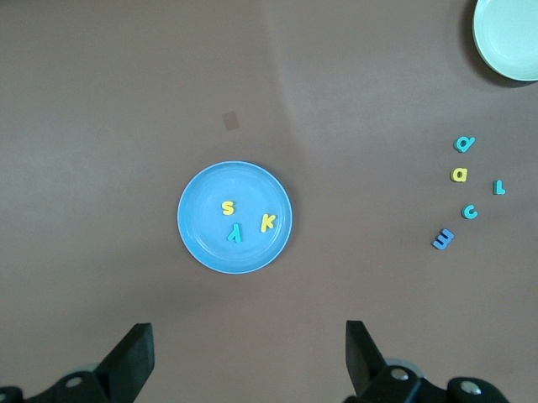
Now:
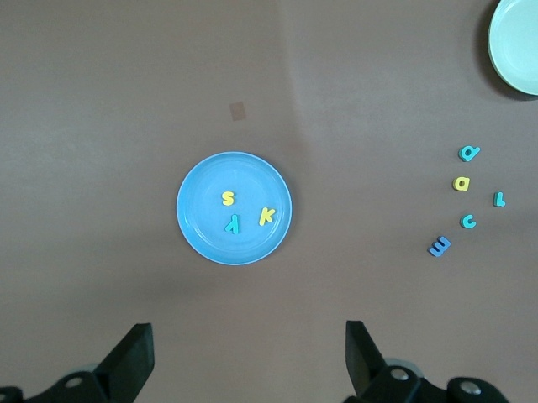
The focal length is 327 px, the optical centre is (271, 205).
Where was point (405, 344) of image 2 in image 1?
[417, 340]
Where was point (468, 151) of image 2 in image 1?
[463, 142]
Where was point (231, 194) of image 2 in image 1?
[231, 203]
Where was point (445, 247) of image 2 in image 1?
[449, 239]
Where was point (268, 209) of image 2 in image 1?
[269, 215]
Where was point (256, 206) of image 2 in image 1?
[257, 213]
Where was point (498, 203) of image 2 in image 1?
[498, 191]
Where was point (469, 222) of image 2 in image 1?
[470, 212]
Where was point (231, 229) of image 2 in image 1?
[233, 238]
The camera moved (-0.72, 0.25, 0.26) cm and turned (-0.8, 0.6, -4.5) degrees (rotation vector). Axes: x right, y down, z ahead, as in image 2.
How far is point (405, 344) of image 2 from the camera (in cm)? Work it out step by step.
Same point in image 1: (417, 340)
Lens distortion: small
With the camera's turn undone = (417, 340) rotated by (0.8, -0.6, 4.5) degrees = (401, 345)
Disparity in x = 401 − 405 = -4 px, too small to triangulate
Estimated depth ≈ 62.7 cm
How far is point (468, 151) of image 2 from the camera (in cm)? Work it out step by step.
Same point in image 1: (463, 142)
Lens distortion: small
With the camera's turn undone = (463, 142) rotated by (0.8, -0.6, 4.5) degrees = (463, 153)
Disparity in x = 463 − 468 = -5 px, too small to triangulate
Estimated depth ≈ 57.6 cm
